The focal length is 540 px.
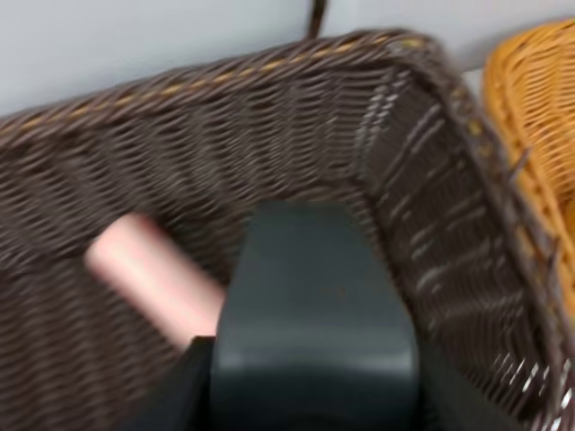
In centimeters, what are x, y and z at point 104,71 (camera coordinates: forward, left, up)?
(33.9, 11.1, 8.6)

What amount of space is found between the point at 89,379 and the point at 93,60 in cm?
18.4

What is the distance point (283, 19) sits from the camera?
336mm

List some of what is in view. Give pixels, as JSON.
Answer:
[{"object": "pink tube", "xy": [154, 279]}]

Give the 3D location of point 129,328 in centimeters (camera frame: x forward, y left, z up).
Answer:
(30.4, 8.6, -6.5)

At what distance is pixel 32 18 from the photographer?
0.955ft

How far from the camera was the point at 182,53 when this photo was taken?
33.8 centimetres

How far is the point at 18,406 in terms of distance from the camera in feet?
0.949

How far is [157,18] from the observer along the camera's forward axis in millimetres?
313

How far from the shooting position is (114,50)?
0.328m

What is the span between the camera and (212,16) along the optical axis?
0.321m

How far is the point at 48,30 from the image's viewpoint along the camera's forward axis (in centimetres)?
30.1

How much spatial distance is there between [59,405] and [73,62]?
195mm
